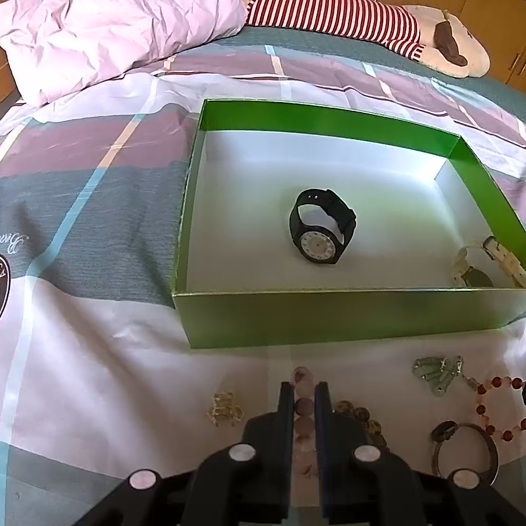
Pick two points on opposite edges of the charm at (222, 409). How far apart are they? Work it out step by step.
Physical span ~ 2.3 cm
Edges: (213, 394), (233, 426)
Apparent span = sqrt((233 - 213)**2 + (426 - 394)**2) = 38 px
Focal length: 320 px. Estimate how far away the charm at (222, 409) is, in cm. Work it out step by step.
Distance = focal length * physical span / apparent span = 320 * 2.3 / 38 = 19.4 cm
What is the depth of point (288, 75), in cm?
44.2
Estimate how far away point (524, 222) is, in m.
0.365
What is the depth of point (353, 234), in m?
0.278
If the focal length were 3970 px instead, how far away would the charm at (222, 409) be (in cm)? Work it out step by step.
Distance = focal length * physical span / apparent span = 3970 * 2.3 / 38 = 240.3 cm
